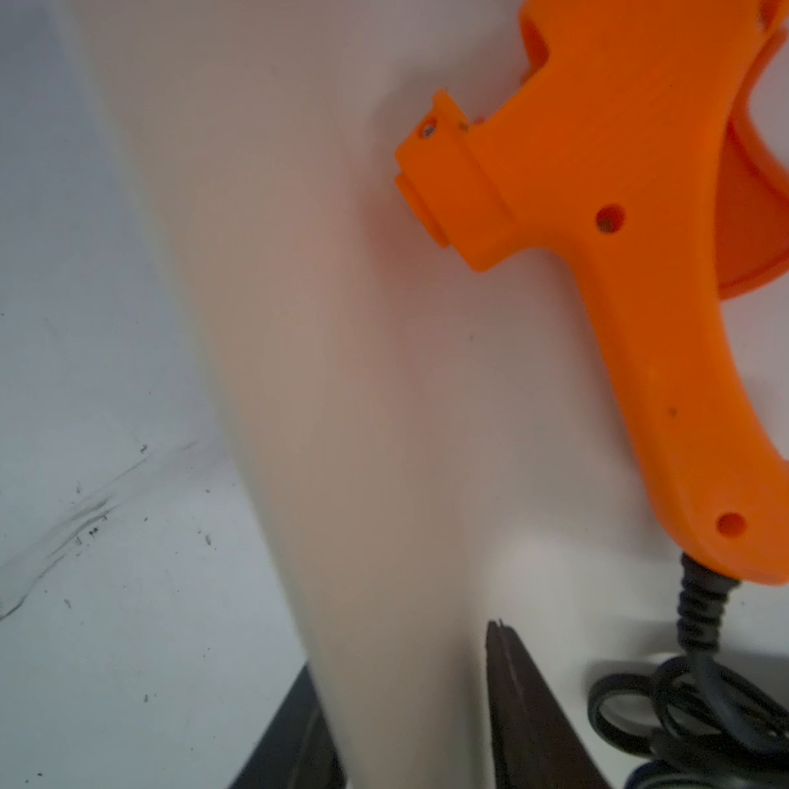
Does reaching the orange hot melt glue gun seen at [642, 274] mean moving the hand left or right? Tell me briefly. Answer: I'm going with right.
